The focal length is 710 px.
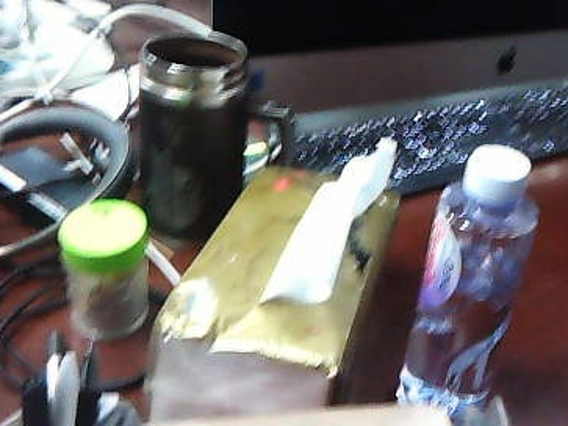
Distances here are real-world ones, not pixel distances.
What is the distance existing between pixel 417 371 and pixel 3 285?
0.961 feet

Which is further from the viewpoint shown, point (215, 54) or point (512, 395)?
point (215, 54)

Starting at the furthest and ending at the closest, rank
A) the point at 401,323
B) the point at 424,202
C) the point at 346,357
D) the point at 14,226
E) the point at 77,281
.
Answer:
the point at 424,202
the point at 14,226
the point at 401,323
the point at 77,281
the point at 346,357

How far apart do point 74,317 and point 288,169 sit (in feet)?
0.57

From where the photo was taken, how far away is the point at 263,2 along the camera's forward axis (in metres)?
0.57

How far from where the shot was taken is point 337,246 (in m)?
0.38

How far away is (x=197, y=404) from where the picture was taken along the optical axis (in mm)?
407

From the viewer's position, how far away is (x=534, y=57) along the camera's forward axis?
741 mm

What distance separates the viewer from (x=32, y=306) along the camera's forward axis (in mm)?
523

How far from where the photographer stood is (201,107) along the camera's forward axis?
0.51 m

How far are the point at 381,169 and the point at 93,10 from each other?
61.0 centimetres

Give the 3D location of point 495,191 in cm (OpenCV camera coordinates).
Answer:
(11.2, -1.1, 36.8)

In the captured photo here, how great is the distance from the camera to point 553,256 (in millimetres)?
617

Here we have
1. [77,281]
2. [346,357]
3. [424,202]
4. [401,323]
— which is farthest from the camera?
[424,202]

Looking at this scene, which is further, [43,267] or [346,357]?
[43,267]

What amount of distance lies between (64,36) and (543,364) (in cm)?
61.2

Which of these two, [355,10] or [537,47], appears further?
[537,47]

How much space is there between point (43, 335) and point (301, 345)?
8.08 inches

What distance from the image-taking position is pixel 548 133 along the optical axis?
79.4 cm

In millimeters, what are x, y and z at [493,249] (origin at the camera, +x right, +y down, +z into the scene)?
(113, 20, 379)

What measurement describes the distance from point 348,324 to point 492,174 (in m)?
0.11

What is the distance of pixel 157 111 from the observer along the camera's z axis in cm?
52.3

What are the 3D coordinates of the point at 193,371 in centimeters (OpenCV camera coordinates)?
(-4.7, 8.4, 39.6)
